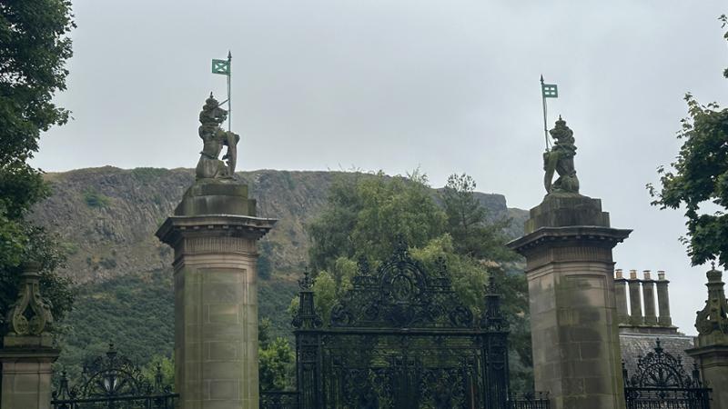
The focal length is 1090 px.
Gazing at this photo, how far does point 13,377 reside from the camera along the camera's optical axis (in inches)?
662

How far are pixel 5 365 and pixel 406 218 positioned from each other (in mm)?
25880

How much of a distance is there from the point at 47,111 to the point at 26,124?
1341 millimetres

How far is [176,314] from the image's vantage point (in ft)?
63.0

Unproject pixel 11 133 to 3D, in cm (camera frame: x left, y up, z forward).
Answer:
(633, 128, 1962)

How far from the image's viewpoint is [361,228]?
43031 millimetres

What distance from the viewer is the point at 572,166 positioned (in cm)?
2167

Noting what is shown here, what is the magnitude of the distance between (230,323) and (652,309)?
2100 centimetres

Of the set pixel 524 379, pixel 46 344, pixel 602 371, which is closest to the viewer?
pixel 46 344

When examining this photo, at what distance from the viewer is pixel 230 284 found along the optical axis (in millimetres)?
18594

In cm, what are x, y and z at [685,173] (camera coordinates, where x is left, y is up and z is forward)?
(-697, 68, 2370)

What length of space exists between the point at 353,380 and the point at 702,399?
693 centimetres

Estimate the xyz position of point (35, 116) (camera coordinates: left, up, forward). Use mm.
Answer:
(6341, 1693, 21078)

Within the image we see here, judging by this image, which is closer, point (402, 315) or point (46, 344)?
point (46, 344)

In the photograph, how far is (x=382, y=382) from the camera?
19891mm

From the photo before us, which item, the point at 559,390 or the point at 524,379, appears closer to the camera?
the point at 559,390

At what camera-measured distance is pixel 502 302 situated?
1673 inches

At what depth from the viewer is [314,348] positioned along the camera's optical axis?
19.6 m

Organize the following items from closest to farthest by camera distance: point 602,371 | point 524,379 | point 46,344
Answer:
point 46,344 < point 602,371 < point 524,379

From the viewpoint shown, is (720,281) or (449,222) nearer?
(720,281)

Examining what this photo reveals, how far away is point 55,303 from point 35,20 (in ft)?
18.4

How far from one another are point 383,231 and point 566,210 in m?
21.2

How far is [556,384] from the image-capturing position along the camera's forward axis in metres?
20.6
